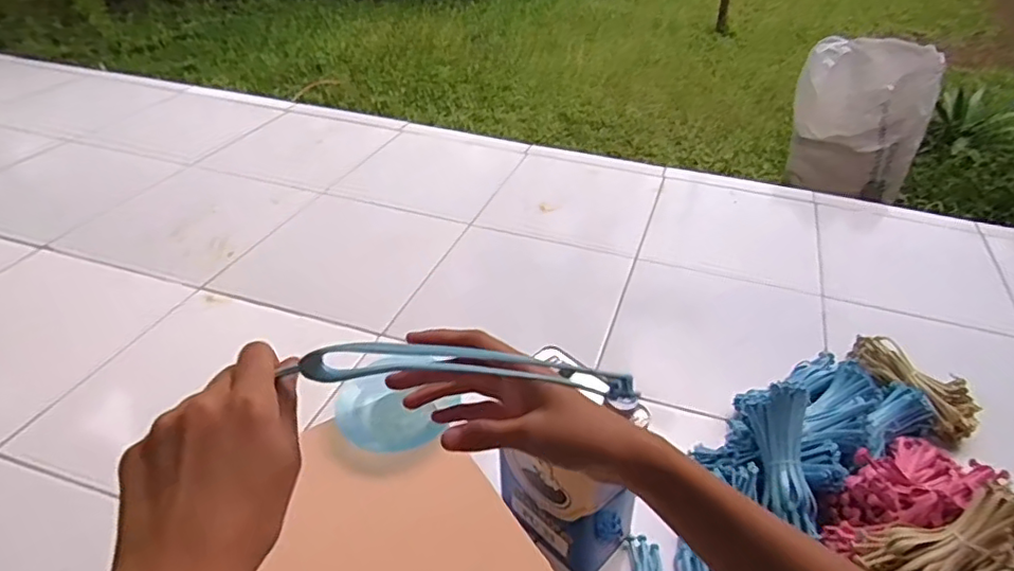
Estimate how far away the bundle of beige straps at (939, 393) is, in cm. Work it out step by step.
Edges: (858, 335), (970, 436)
Real size ~ 25.8 cm
Apparent size = sqrt((970 - 858)**2 + (436 - 335)**2) = 151 px
Focal length ~ 610 px
Distance = focal length * real size / apparent size = 610 * 25.8 / 151 = 104.2 cm
